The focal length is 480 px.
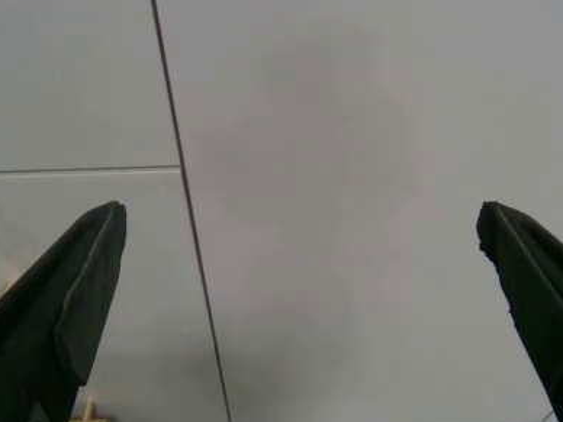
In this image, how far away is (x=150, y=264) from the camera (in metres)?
0.389

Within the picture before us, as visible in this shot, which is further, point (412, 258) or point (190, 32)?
point (412, 258)

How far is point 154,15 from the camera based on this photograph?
0.811ft

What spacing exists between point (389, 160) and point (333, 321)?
0.697 feet

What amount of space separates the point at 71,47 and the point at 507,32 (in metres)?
0.241

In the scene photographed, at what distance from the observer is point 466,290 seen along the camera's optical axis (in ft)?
1.521

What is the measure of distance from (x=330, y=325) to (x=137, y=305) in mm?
196

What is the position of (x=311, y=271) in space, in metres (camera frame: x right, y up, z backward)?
(0.026, -0.054, -0.422)

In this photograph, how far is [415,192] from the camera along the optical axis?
36.0cm

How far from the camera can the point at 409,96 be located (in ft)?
0.974

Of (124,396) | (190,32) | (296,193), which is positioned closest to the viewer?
(190,32)

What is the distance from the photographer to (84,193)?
0.326 m

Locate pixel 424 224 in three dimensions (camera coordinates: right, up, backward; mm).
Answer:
(116, -11, -388)

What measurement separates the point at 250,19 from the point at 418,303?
0.333 meters

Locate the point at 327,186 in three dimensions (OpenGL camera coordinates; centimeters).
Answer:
(3.3, 1.8, -34.7)

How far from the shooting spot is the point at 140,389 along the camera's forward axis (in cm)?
55.5

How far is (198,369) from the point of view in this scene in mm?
529

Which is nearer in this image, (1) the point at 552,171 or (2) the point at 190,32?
(2) the point at 190,32

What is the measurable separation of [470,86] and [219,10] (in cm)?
15.8

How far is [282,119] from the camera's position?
30.1 cm

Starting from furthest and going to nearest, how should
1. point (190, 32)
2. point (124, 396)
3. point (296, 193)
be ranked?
point (124, 396) > point (296, 193) > point (190, 32)

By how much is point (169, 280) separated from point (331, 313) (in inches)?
6.63
